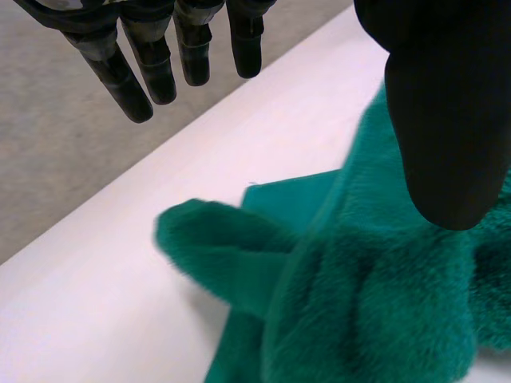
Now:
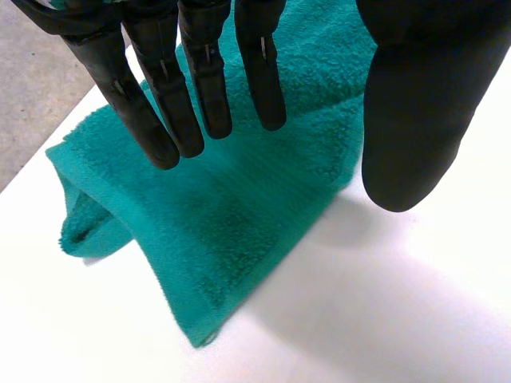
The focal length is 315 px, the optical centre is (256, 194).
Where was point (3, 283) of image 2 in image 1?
[71, 279]
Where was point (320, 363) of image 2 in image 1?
out of view
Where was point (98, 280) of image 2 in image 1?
[145, 301]
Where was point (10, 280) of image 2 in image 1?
[77, 278]
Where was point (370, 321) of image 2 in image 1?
out of view
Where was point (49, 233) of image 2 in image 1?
[115, 247]
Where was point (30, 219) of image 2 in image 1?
[104, 231]
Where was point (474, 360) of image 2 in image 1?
out of view
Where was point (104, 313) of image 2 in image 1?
[142, 331]
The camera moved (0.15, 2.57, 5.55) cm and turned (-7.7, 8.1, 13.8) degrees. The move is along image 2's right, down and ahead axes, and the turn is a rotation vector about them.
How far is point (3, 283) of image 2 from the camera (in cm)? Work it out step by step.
Same point in image 1: (71, 279)
Lens distortion: small
Without the rotation = (71, 279) rotated by (7.7, -8.1, -13.8) degrees = (38, 290)
Parallax in x = 38 - 3 = 35 px
Pixels from centre = 38 - 256 = -218 px
Depth = (focal length * move right - pixels from centre * move ahead) / parallax = (315 * 0.15 - (-218) * 5.55) / 35 = (47.25 - (-1209.9)) / 35 = 1257.15 / 35 = 35.9 cm
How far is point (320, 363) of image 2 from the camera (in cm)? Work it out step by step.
Same point in image 1: out of view, so can't triangulate
Depth ≈ 17.5 cm
